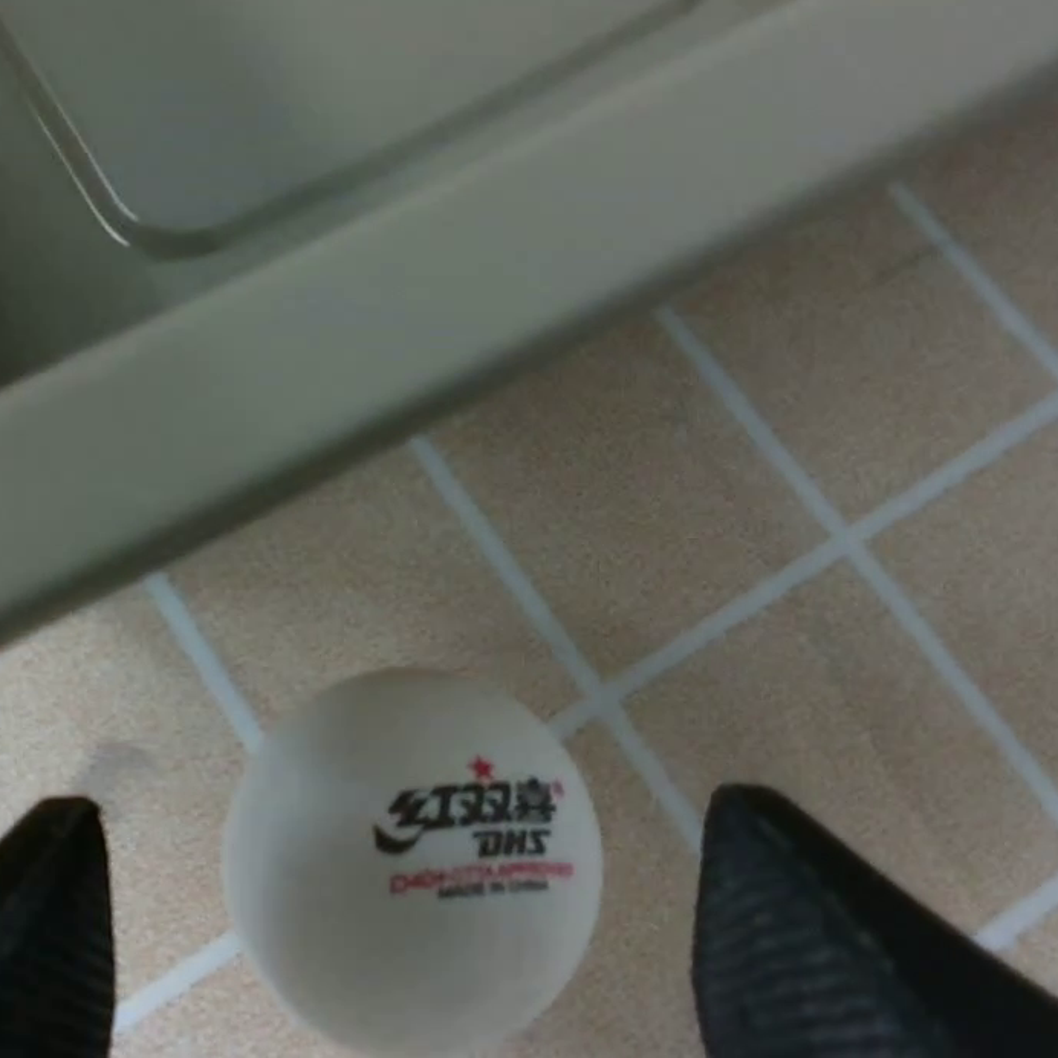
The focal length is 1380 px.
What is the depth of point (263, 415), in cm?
8.9
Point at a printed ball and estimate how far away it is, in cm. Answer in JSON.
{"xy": [410, 834], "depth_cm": 13.1}
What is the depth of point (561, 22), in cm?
20.5
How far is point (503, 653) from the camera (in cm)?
17.7
